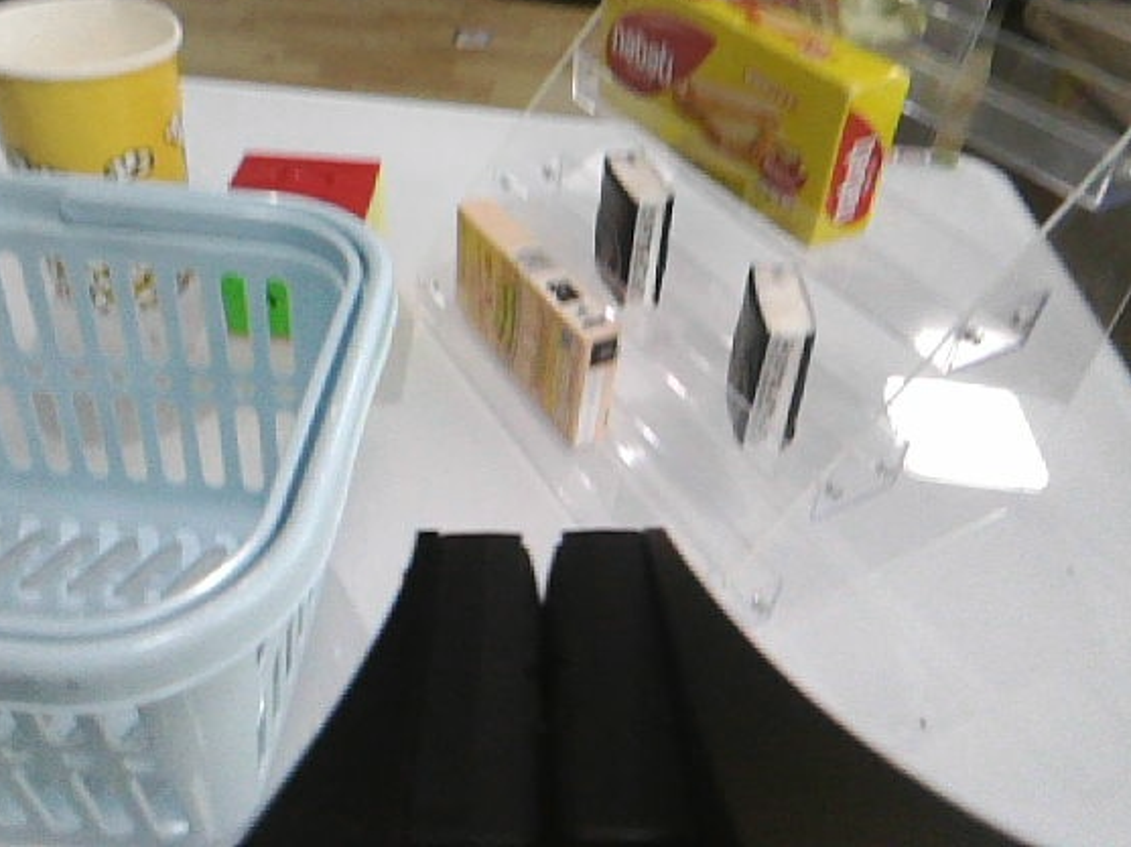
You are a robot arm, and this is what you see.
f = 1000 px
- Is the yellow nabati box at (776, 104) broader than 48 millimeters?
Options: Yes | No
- Yes
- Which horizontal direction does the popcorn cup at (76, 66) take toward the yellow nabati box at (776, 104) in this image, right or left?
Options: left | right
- right
